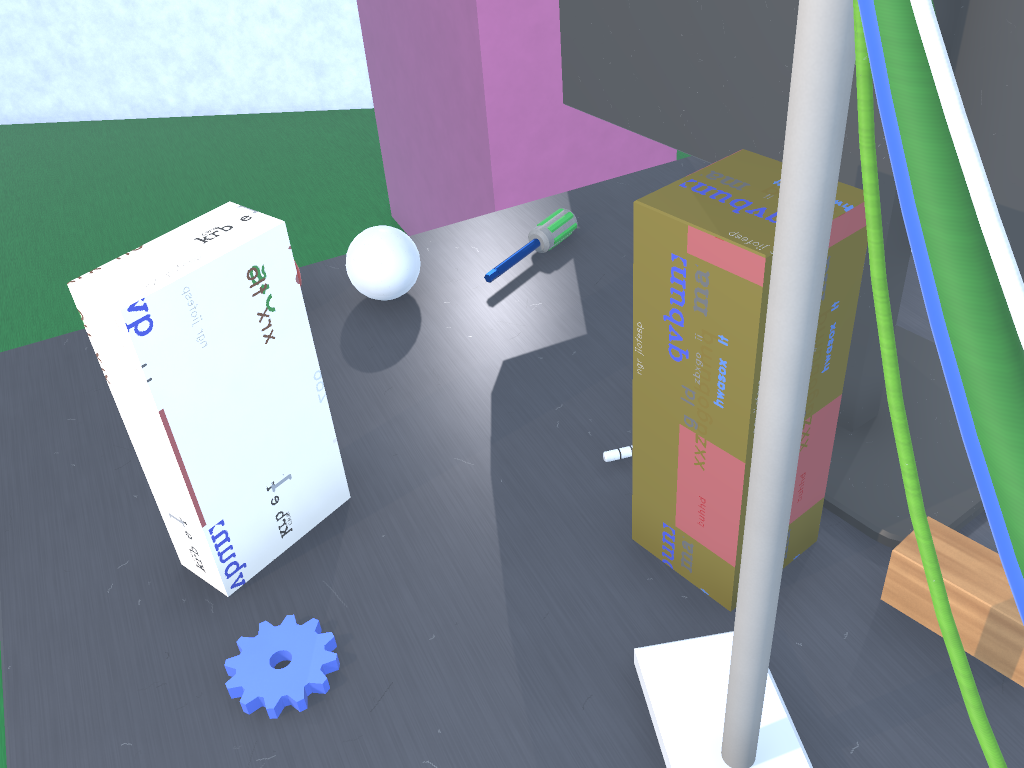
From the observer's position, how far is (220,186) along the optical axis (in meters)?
2.904

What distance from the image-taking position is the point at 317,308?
0.746 m

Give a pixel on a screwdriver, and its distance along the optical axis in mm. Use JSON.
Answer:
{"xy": [539, 240], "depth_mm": 778}

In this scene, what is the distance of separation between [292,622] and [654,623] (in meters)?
0.183

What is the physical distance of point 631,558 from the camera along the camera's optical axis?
519 millimetres

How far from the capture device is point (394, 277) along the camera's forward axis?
0.716 m

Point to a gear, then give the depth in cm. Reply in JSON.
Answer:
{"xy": [285, 681], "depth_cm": 46.2}

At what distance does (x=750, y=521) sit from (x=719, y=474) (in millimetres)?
124

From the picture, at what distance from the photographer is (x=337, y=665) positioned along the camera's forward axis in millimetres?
473

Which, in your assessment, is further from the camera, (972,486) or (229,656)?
(972,486)

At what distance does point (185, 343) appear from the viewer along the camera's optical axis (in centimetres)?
43.9

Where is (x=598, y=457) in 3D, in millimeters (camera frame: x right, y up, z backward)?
(53, -45, -586)

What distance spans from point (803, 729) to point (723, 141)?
1.136ft

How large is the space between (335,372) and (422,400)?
0.245 ft

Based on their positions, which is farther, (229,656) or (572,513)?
(572,513)

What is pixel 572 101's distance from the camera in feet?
2.299

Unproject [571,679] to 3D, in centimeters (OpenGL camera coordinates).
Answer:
(2.8, -14.1, -46.1)

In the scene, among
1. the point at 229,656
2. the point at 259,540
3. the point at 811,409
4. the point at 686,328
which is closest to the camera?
the point at 686,328

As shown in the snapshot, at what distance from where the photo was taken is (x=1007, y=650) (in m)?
0.437
